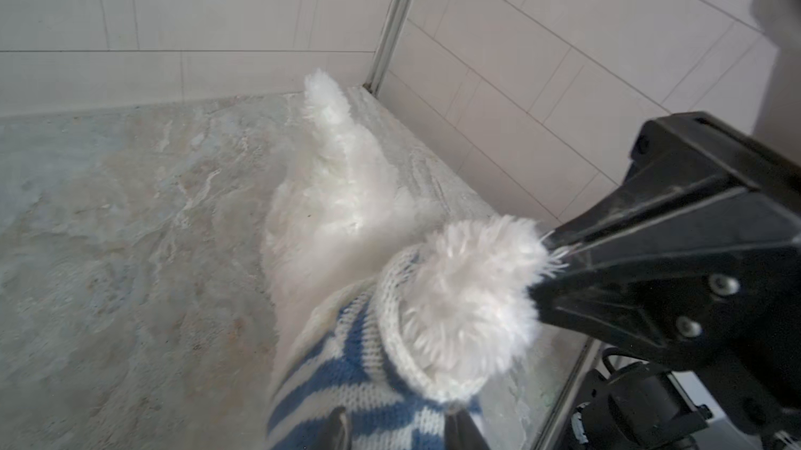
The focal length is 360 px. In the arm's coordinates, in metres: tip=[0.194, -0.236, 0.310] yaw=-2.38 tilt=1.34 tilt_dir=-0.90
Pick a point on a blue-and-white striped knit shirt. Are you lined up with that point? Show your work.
Blue-and-white striped knit shirt: pixel (345, 372)
Where the gripper would land if lowered straight down: (380, 439)
Gap right in the image ≈ -0.011 m
Gap up in the image ≈ 0.019 m
Image right, in the arm's axes = (cos(yaw), sin(yaw)) = (cos(-2.38), sin(-2.38)) = (-0.724, -0.690)
Image up, in the arm's axes = (-sin(yaw), cos(yaw)) = (0.690, -0.724)
Move = gap right · image right + gap up · image up = -0.011 · (-0.724, -0.690) + 0.019 · (0.690, -0.724) = (0.021, -0.006) m
Target = tip + move = (0.194, -0.236) + (0.021, -0.006) = (0.215, -0.242) m
Distance to move = √(0.021² + (-0.006)²) = 0.022 m
Lined up (within 0.02 m)? 0.022 ≥ 0.02, so no
